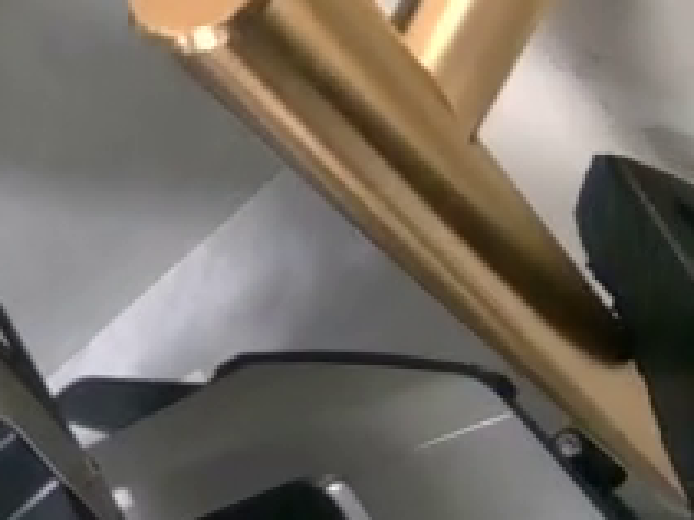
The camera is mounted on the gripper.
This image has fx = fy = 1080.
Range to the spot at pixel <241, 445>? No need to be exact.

About 65 centimeters.

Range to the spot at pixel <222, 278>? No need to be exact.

About 96 centimeters.

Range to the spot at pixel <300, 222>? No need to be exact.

About 93 centimeters.

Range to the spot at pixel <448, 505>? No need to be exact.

About 60 centimeters.

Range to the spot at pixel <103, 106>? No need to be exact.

About 82 centimeters.

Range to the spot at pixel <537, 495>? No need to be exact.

About 59 centimeters.

